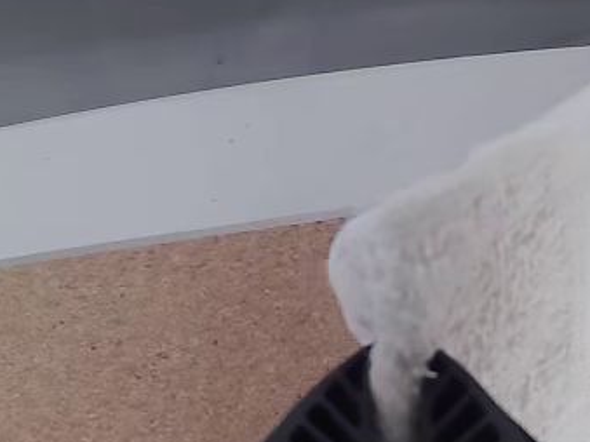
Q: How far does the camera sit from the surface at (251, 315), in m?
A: 0.264 m
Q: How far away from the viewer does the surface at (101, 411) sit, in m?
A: 0.254 m
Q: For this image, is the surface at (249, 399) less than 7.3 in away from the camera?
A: no
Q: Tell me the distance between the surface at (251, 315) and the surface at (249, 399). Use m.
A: 0.023 m
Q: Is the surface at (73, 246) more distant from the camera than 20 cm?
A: yes
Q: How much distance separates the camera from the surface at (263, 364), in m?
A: 0.260 m
